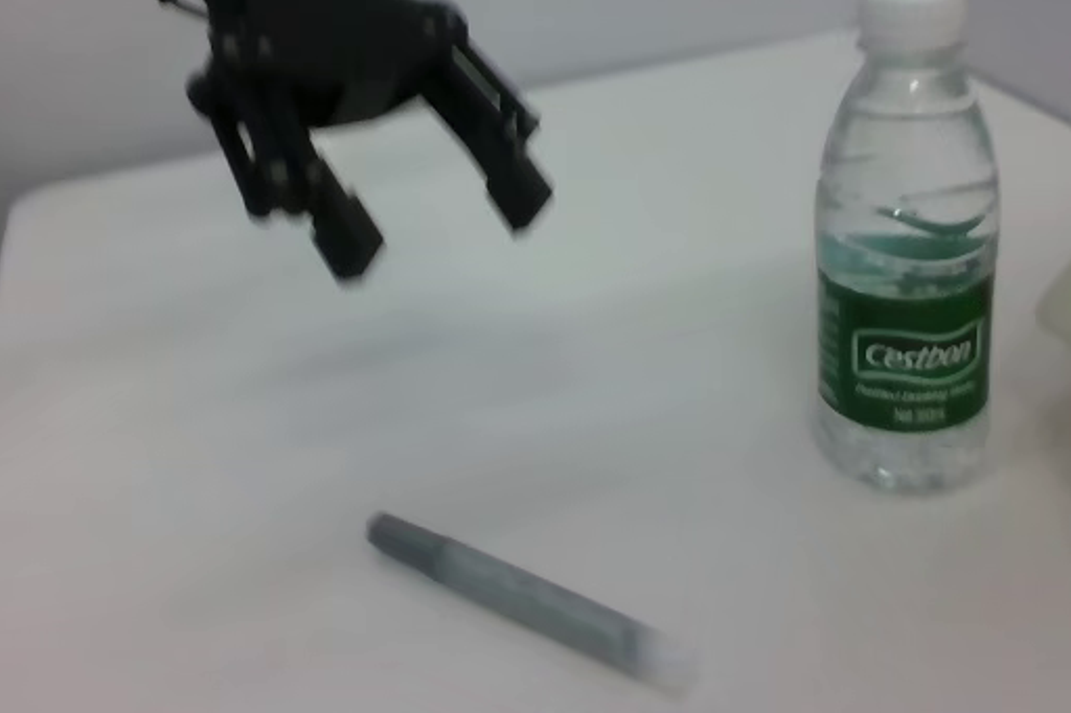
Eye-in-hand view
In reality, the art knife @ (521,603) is 1.7 centimeters wide.
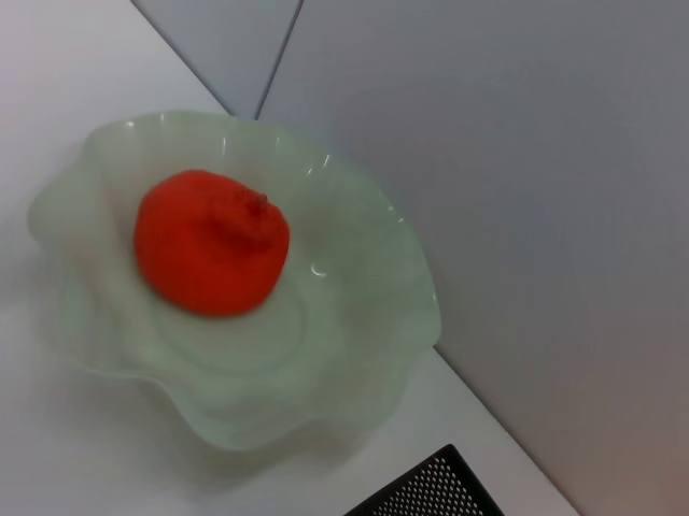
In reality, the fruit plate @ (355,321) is 20.8 centimeters wide.
